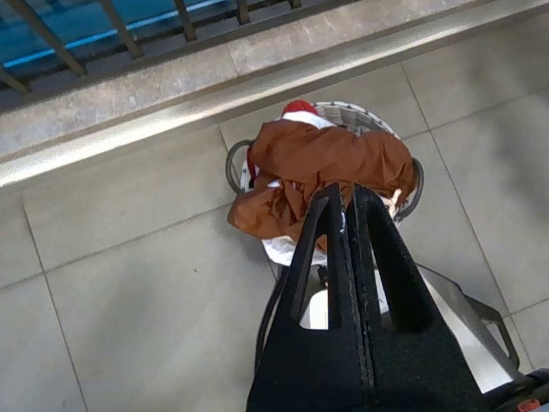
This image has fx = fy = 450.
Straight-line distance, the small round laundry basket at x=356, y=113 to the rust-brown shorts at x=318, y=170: 0.22 m.
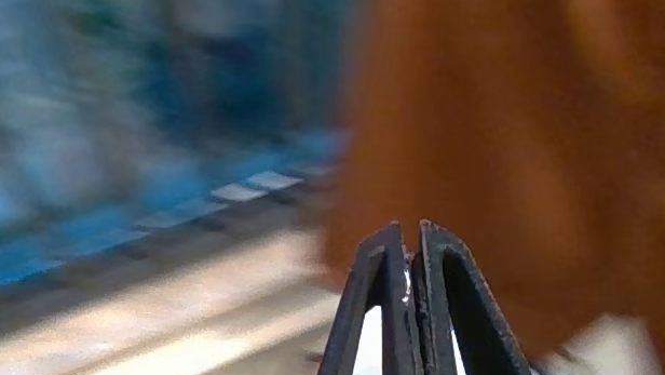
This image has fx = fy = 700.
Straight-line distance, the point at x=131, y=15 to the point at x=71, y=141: 0.21 m.
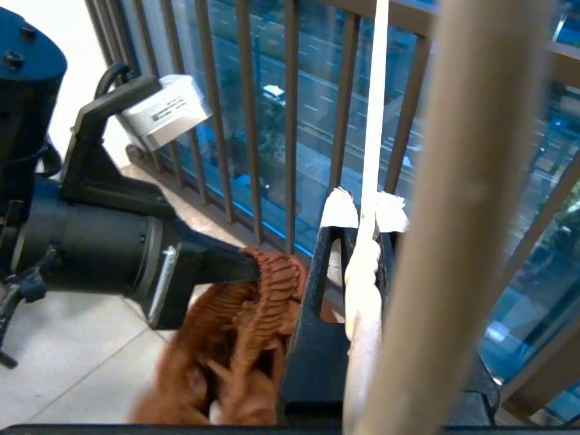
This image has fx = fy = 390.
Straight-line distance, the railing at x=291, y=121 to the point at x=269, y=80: 0.10 m.
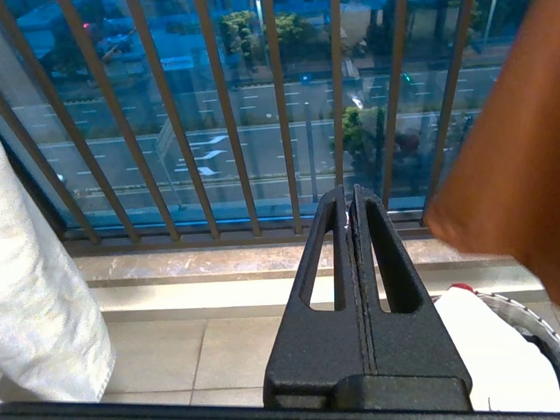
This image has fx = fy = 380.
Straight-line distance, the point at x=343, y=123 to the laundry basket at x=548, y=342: 0.73 m.
